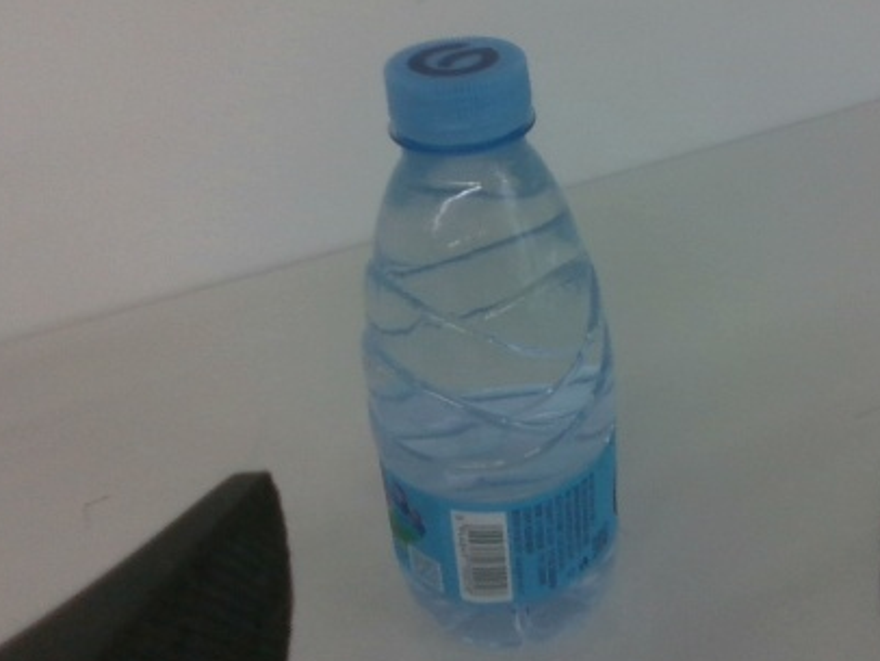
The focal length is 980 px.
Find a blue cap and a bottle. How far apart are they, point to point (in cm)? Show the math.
Blue cap: pixel (456, 76), depth ≈ 22.0 cm
Bottle: pixel (484, 339), depth ≈ 22.7 cm
Gap in the image plane ≈ 6.0 cm
Depth gap = 22.7 - 22.0 = 0.7 cm
Straight-line distance = √(gap in the image plane² + depth gap²) = √(6.0² + 0.7²) = 6.0 cm
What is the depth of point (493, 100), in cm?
22.3
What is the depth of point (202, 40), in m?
0.410
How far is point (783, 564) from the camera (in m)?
0.314
